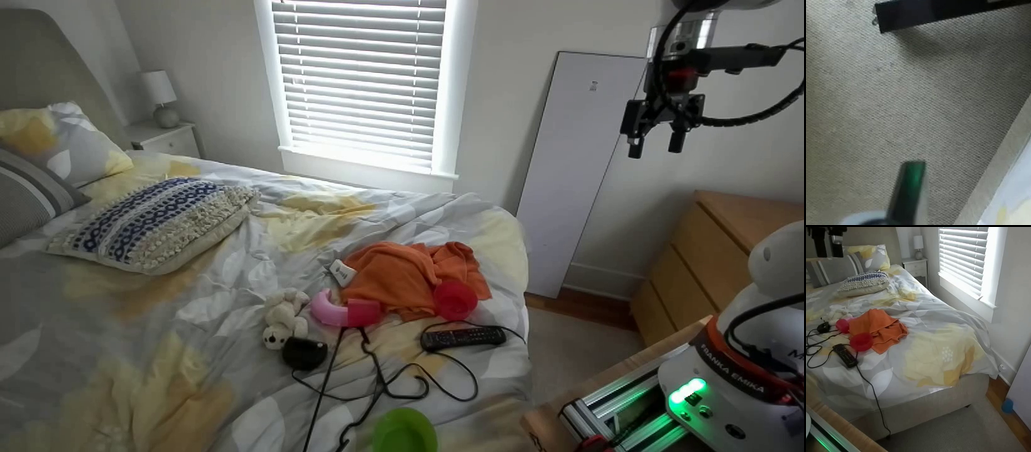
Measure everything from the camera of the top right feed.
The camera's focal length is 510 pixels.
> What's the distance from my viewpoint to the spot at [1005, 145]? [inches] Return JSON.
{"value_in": 48.1}
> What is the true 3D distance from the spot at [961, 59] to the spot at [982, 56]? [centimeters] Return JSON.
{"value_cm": 5.5}
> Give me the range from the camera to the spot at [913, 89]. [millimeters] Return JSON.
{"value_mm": 1371}
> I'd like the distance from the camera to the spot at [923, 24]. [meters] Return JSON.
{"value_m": 1.251}
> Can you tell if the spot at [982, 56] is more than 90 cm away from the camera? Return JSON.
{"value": true}
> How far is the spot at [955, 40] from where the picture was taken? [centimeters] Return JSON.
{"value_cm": 133.4}
